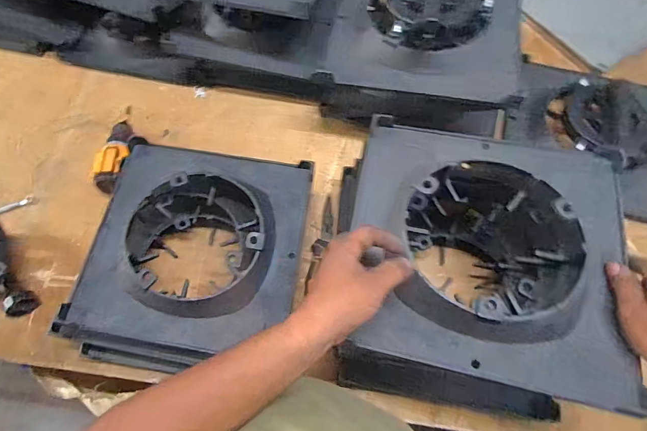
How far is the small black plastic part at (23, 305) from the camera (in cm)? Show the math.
Opposite edges: (1, 303), (40, 303)
Real span ≈ 6.1 cm
Span in the image = 40 - 1 = 39 px
Focal length ≈ 390 px
Distance from the camera = focal length · real span / span in the image = 390 · 6.1 / 39 = 61.0 cm
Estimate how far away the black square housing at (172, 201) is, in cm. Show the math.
Opposite edges: (92, 240), (298, 270)
Real span ≈ 30.9 cm
Span in the image = √((298 - 92)² + (270 - 240)²) = 208 px
Distance from the camera = focal length · real span / span in the image = 390 · 30.9 / 208 = 57.9 cm
